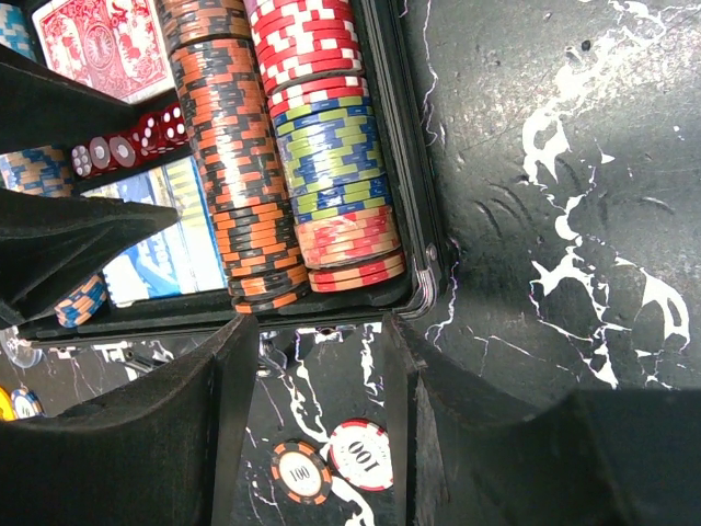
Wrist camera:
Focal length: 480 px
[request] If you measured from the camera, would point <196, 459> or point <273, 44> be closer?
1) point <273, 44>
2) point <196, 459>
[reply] 2
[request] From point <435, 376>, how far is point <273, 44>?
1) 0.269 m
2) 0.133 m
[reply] 2
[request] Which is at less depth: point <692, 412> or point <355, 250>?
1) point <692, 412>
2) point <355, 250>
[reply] 1
